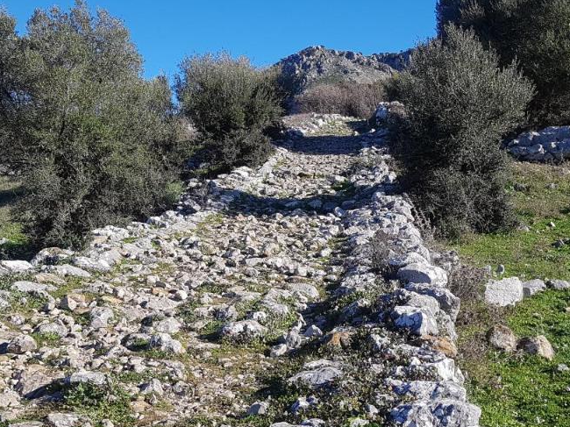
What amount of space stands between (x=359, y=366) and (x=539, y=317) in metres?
4.49

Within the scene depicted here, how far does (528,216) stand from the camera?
1743 cm

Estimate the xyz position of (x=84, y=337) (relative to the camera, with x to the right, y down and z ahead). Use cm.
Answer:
(-267, 164, 813)

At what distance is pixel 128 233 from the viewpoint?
46.1 ft

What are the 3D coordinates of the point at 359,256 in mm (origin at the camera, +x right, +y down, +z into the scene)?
(1371, 791, 11909)

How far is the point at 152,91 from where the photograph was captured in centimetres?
2290

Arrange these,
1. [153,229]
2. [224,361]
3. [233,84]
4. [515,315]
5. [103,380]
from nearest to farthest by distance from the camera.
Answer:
[103,380], [224,361], [515,315], [153,229], [233,84]

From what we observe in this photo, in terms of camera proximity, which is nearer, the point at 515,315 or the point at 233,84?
the point at 515,315

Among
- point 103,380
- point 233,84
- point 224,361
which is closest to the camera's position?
point 103,380

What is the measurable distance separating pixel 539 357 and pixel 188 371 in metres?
4.50

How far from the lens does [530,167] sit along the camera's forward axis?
22233 millimetres

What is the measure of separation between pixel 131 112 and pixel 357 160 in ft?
34.3

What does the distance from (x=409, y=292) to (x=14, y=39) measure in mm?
13291

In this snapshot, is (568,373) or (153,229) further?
(153,229)

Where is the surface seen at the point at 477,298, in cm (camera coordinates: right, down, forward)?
(311, 136, 1052)

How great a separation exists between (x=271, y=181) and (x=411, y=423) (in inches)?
650

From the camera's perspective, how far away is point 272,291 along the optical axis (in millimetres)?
10262

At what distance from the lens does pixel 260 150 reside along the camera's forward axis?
86.0 feet

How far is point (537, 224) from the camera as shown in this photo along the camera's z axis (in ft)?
54.8

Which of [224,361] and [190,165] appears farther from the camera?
[190,165]

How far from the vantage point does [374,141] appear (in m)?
30.3

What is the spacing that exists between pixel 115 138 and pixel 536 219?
1138cm

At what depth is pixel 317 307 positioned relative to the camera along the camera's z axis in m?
9.65
